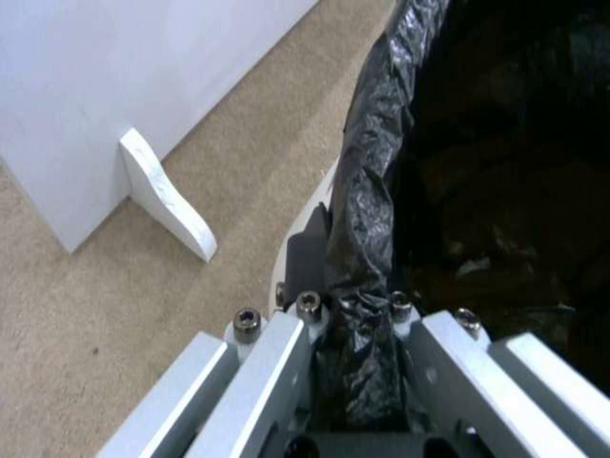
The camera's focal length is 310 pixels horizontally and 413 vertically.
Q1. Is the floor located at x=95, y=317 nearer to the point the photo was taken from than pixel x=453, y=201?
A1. No.

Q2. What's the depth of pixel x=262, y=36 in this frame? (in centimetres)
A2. 57.2 cm.

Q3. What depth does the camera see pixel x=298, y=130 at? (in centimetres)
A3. 58.7 cm.

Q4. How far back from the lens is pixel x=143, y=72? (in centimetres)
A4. 36.1 cm.

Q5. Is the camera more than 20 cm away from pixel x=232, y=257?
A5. Yes.

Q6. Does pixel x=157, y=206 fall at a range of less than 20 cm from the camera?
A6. No.

